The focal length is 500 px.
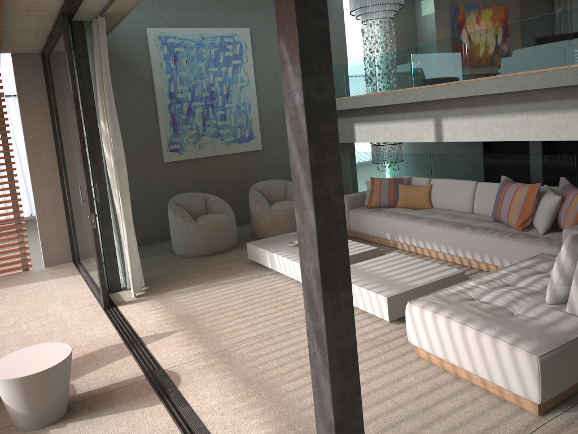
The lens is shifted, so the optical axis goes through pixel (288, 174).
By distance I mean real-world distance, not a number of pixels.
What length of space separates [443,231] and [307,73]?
427cm

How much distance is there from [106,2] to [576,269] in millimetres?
4351

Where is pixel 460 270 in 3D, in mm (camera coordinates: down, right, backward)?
(842, 1516, -4414)

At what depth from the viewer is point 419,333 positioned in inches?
132

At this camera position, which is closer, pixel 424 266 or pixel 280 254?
pixel 424 266

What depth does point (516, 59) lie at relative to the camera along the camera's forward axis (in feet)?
18.3

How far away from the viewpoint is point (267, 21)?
8578 millimetres

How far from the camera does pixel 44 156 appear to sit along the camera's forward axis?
6.95m

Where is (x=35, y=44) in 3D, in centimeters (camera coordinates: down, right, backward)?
(-164, -319, -629)

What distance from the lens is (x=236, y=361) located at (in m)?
3.66

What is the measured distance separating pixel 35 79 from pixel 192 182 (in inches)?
105

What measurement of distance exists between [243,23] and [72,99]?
13.7ft

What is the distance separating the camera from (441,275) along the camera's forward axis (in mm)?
4332

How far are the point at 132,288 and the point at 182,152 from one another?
3.06 metres

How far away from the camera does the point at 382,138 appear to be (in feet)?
25.8

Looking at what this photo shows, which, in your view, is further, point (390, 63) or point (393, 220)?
point (390, 63)

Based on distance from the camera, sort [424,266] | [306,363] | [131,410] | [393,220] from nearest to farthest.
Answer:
[131,410], [306,363], [424,266], [393,220]

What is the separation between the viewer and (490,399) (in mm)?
2902

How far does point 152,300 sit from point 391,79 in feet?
14.9

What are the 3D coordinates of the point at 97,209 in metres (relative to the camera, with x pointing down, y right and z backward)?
(0.38, -2.10, -5.48)

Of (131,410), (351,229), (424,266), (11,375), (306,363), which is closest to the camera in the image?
(11,375)

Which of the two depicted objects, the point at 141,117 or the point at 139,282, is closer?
the point at 139,282

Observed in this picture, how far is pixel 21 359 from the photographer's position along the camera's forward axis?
10.5ft
